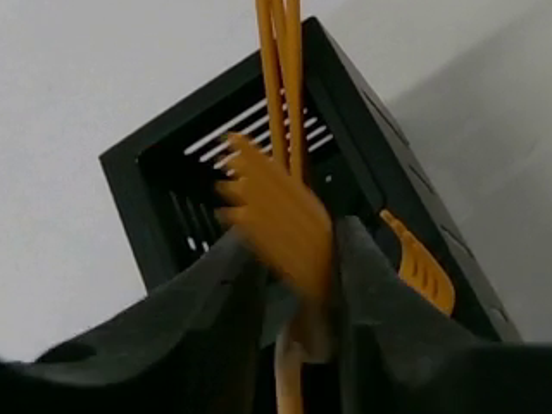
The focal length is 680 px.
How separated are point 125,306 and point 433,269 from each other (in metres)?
0.252

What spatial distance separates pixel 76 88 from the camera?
0.467 metres

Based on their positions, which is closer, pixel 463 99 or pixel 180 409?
pixel 180 409

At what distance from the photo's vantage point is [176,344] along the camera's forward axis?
0.081m

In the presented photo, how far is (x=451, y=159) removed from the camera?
1.162ft

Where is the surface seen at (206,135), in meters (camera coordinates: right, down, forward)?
(-0.029, -0.030, 0.284)

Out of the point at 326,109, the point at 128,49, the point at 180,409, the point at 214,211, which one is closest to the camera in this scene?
the point at 180,409

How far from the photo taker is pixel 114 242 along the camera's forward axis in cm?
42.8

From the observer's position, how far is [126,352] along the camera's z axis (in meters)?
0.078

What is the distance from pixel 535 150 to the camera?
1.107 ft

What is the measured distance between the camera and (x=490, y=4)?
36.2cm

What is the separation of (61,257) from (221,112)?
0.701 ft

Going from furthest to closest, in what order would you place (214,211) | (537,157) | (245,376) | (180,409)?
(537,157)
(214,211)
(245,376)
(180,409)

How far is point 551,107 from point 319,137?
136 mm

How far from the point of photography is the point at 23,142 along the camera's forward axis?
1.561 feet

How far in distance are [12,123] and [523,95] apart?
0.343 metres

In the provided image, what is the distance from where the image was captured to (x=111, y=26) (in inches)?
18.38

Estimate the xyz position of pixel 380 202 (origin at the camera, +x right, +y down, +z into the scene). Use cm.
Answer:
(3.6, -0.2, 23.0)

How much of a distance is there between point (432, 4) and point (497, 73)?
58mm

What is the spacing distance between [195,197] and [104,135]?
0.171 m

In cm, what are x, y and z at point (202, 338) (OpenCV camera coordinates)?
(-0.9, 1.7, 9.0)

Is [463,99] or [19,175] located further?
[19,175]

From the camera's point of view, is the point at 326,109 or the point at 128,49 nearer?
the point at 326,109
